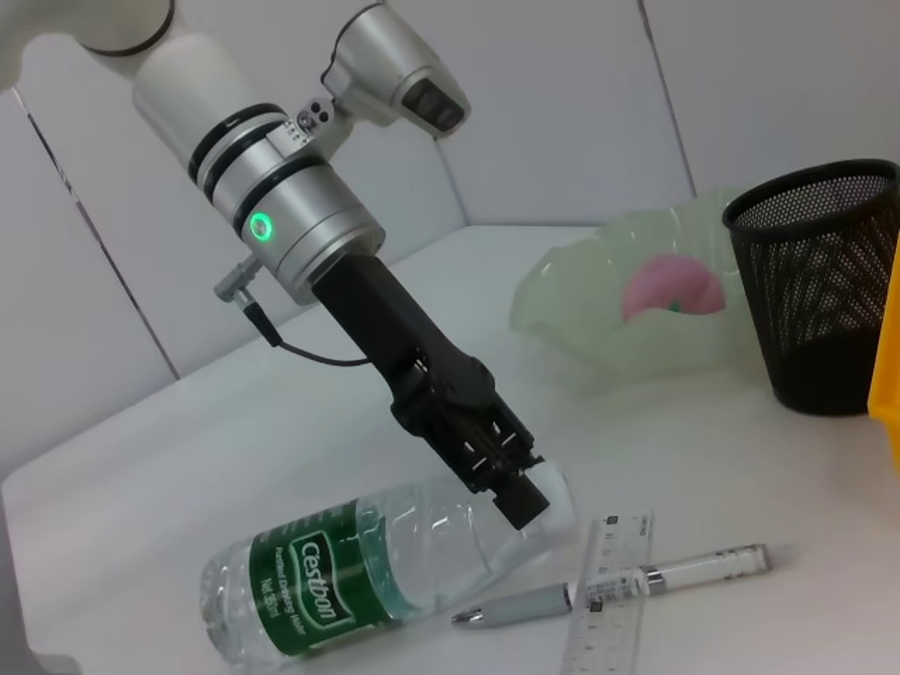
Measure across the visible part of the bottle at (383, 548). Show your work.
Real size ≈ 6.2 cm
Endpoints: (365, 496), (409, 622)
Apparent size = √((409 - 365)² + (622 - 496)²) = 133 px
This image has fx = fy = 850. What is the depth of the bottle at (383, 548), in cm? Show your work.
Distance = focal length × real size / apparent size = 850 × 6.2 / 133 = 39.6 cm
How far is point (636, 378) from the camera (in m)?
0.542
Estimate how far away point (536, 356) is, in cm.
64.0
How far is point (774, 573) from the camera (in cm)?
34.9
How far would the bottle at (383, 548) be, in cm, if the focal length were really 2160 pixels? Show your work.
Distance = focal length × real size / apparent size = 2160 × 6.2 / 133 = 100.7 cm
